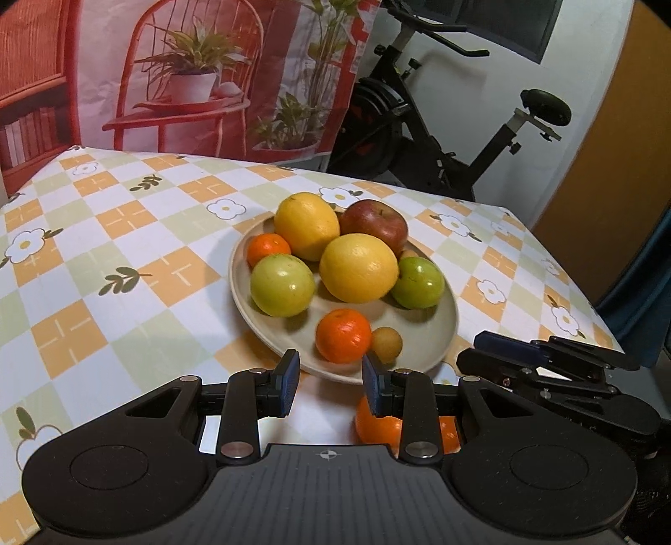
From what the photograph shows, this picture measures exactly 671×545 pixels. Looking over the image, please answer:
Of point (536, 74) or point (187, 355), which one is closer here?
point (187, 355)

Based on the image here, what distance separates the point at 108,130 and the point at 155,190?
0.458 metres

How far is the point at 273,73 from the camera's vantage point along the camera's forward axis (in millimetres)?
812

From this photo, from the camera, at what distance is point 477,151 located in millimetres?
1241

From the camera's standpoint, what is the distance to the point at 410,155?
1215 mm

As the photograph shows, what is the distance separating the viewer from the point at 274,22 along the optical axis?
666mm

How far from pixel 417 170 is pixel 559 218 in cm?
65.9

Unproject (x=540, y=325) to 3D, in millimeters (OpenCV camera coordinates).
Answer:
(259, 51, 319)

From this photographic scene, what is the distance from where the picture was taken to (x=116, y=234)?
25.6 centimetres

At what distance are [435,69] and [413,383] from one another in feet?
5.214

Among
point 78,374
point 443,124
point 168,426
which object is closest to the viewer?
point 168,426

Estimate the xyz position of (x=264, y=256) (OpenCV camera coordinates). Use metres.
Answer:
(-0.051, -0.021, 0.245)

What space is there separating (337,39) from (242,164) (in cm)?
85.4

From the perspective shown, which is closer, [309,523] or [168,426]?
[309,523]

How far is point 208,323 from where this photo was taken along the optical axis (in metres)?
0.219

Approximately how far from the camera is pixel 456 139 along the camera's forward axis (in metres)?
1.284

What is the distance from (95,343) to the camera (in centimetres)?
17.6
